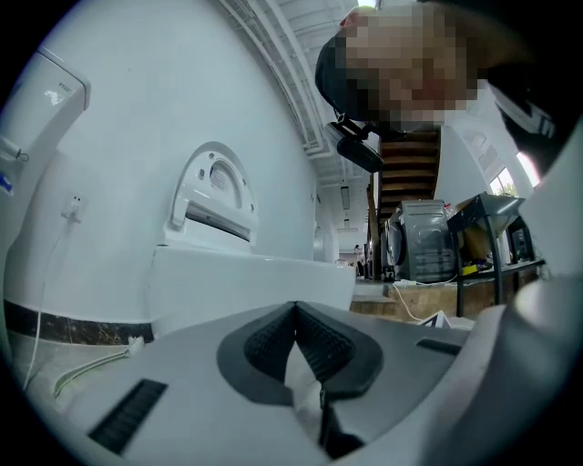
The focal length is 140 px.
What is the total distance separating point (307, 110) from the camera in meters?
1.54

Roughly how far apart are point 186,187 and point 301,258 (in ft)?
5.60

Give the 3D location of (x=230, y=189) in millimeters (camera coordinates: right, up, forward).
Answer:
(-314, 234, 664)

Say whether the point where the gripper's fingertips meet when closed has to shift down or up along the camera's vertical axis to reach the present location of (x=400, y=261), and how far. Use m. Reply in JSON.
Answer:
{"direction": "down", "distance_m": 0.233}

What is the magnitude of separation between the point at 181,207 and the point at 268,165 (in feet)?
3.40

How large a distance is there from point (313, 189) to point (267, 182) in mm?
1740

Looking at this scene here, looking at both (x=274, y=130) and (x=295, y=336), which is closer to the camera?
(x=295, y=336)

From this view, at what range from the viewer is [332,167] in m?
2.75

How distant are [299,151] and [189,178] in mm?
2074

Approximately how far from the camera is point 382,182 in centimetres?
233.6

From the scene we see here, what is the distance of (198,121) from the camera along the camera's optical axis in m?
0.53

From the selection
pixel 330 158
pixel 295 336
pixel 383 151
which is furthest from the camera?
pixel 330 158

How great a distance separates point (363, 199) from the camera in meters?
3.73

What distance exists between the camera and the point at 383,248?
2.06m

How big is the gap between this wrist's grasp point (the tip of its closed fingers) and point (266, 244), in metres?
1.06

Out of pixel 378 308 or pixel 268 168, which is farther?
pixel 268 168

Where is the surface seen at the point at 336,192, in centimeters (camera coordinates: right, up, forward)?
(126.0, 116.5, 360.4)

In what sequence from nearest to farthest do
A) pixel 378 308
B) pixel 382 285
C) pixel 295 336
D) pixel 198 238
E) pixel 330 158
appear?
pixel 295 336, pixel 198 238, pixel 378 308, pixel 382 285, pixel 330 158

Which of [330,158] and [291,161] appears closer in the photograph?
[291,161]

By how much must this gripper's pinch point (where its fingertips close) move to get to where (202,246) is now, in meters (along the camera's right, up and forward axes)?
(-0.275, 0.018, 0.263)

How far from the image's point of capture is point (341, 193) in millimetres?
3583

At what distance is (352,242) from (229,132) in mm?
4837

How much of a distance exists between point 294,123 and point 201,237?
7.724ft

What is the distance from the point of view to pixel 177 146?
0.45 m

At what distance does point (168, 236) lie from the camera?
27.2 cm

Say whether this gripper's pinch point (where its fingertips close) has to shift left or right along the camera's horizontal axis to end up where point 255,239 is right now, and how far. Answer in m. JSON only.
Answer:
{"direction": "left", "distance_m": 0.176}

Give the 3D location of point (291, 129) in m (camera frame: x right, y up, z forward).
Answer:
(0.000, 1.555, 1.741)
